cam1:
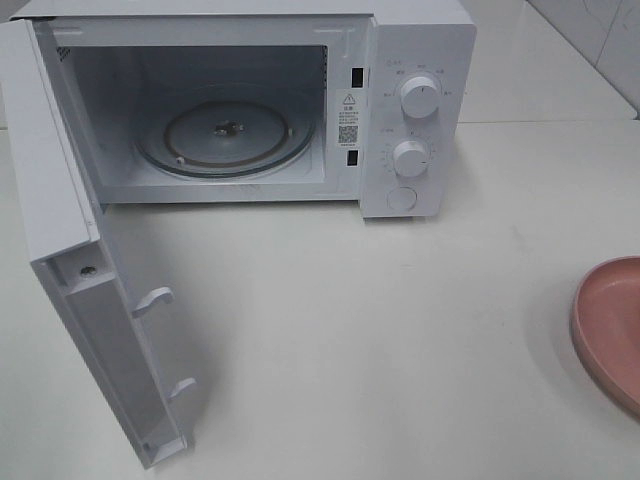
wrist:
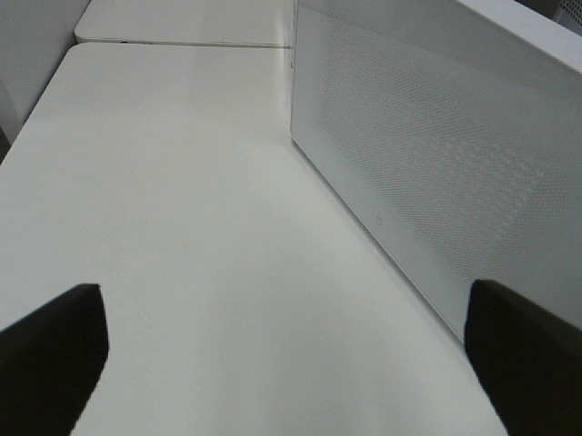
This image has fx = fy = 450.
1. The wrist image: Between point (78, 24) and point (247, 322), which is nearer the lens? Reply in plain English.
Weighing point (247, 322) against point (78, 24) for camera distance, the nearer is point (247, 322).
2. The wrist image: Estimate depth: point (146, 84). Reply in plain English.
From the lens, point (146, 84) is about 61.3 cm away.
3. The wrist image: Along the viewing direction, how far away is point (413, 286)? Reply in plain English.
Along the camera's viewing axis, point (413, 286) is 41.1 cm out.
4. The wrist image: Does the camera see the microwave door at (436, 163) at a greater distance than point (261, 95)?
no
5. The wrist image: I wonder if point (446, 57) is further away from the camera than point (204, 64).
no
